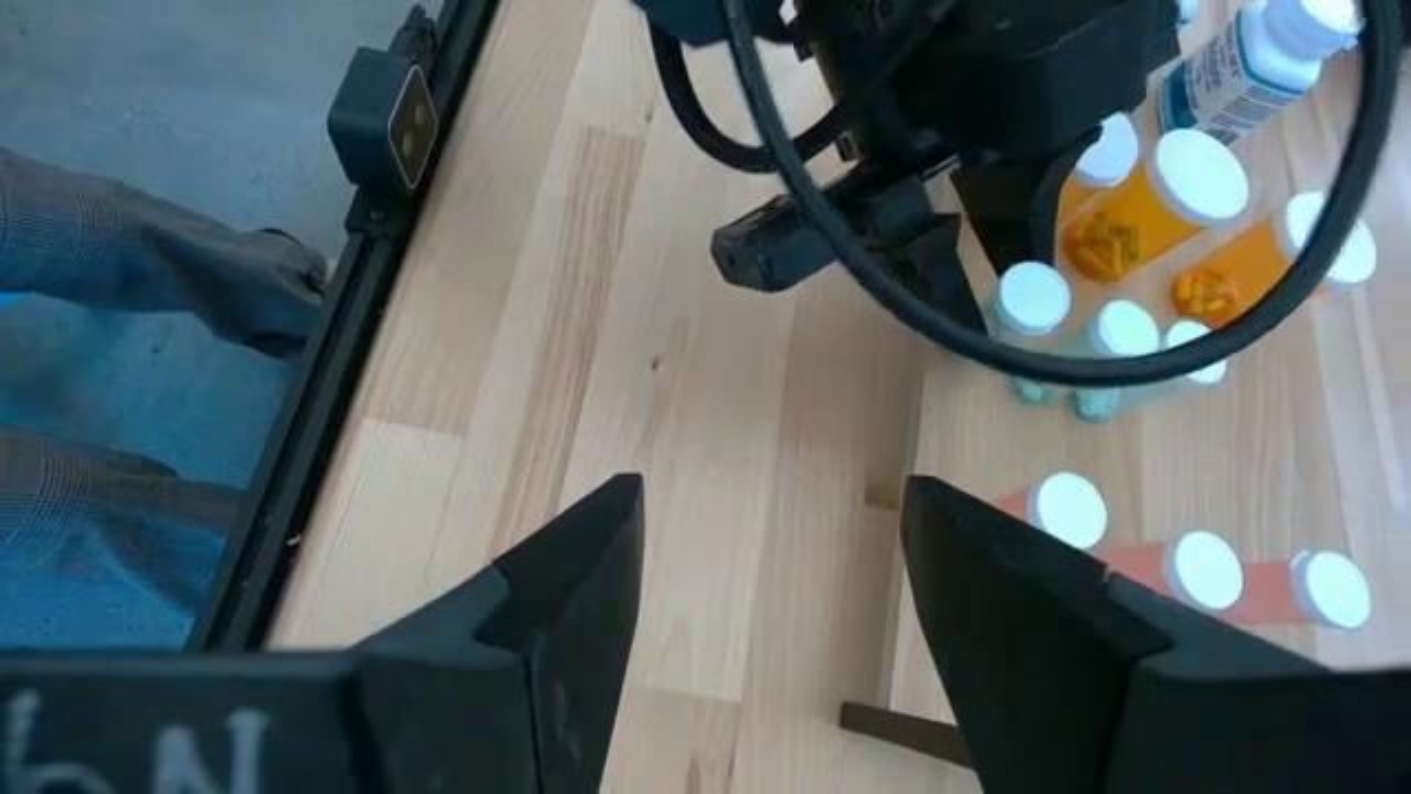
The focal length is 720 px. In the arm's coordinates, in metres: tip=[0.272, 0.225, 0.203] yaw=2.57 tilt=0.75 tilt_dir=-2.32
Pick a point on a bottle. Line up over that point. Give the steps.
Bottle: at (1246, 76)
Where the gripper would land: (641, 626)
Offset right in the picture: about 0.289 m
Offset up in the picture: about 0.261 m
Picture right, in the arm's axes = (cos(yaw), sin(yaw)) = (cos(2.57), sin(2.57)) = (-0.841, 0.541)
Picture up, in the arm's axes = (-sin(yaw), cos(yaw)) = (-0.541, -0.841)
Move = offset right * picture right + offset up * picture up = 0.289 * (-0.841, 0.541) + 0.261 * (-0.541, -0.841) = (-0.384, -0.063) m
New position = tip + move = (0.272, 0.225) + (-0.384, -0.063) = (-0.112, 0.162) m
Distance to move = sqrt((-0.384)^2 + (-0.063)^2) = 0.389 m
Lined up already (within 0.02 m)? 0.389 >= 0.02, so no
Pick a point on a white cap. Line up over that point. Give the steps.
White cap: at (1198, 173)
Where the gripper would land: (641, 626)
Offset right in the picture: about 0.223 m
Offset up in the picture: about 0.179 m
Picture right, in the arm's axes = (cos(yaw), sin(yaw)) = (cos(2.57), sin(2.57)) = (-0.841, 0.541)
Picture up, in the arm's axes = (-sin(yaw), cos(yaw)) = (-0.541, -0.841)
Move = offset right * picture right + offset up * picture up = 0.223 * (-0.841, 0.541) + 0.179 * (-0.541, -0.841) = (-0.284, -0.030) m
New position = tip + move = (0.272, 0.225) + (-0.284, -0.030) = (-0.012, 0.195) m
Distance to move = sqrt((-0.284)^2 + (-0.030)^2) = 0.286 m
Lined up already (within 0.02 m)? 0.286 >= 0.02, so no
